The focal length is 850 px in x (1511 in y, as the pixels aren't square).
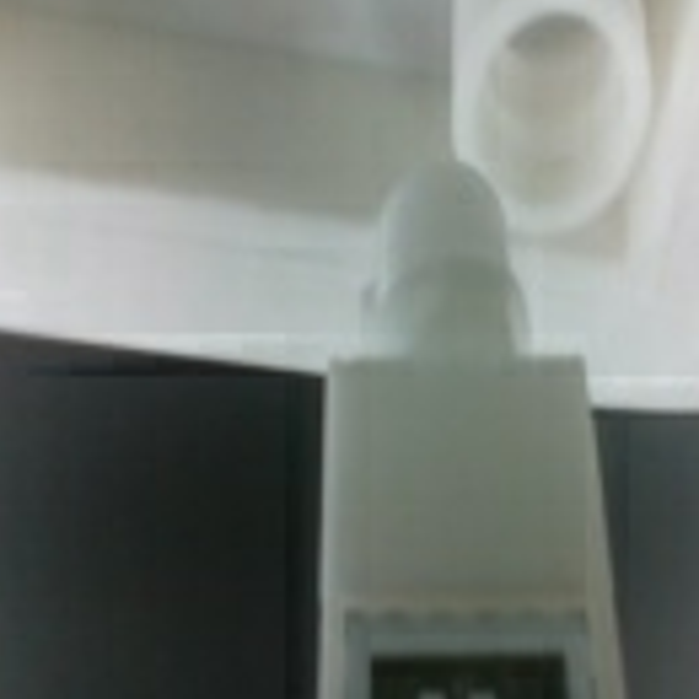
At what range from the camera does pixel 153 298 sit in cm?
16.7

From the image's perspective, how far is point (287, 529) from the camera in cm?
25.5

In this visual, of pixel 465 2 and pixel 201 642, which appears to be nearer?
pixel 465 2

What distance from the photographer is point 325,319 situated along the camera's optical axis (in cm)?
16.6

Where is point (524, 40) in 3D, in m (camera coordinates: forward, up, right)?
(0.156, 0.032, 0.032)

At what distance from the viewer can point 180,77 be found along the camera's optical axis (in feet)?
0.54

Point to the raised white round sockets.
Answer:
(567,18)

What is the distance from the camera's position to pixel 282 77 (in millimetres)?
168

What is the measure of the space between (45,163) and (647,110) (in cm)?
10.5

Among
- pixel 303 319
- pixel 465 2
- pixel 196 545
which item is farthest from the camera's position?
pixel 196 545

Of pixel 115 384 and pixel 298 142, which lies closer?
pixel 298 142

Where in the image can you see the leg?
[481, 637]

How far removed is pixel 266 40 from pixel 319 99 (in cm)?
1.3

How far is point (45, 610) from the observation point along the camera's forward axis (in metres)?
0.28

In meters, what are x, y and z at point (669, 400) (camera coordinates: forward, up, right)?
(0.171, -0.006, 0.066)

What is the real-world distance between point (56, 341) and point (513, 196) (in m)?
0.13

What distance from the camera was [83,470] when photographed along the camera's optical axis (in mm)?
247

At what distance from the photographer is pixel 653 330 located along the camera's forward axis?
16.2 cm

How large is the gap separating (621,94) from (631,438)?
0.10 m
